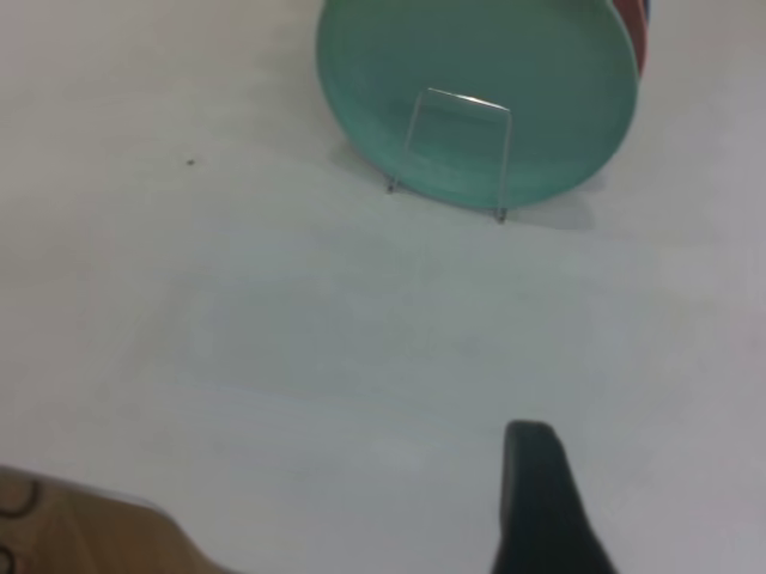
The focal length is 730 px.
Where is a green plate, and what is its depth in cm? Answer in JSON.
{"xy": [479, 96], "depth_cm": 49.7}
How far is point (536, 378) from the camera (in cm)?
46.8
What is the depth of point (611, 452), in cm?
44.5
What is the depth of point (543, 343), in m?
0.481
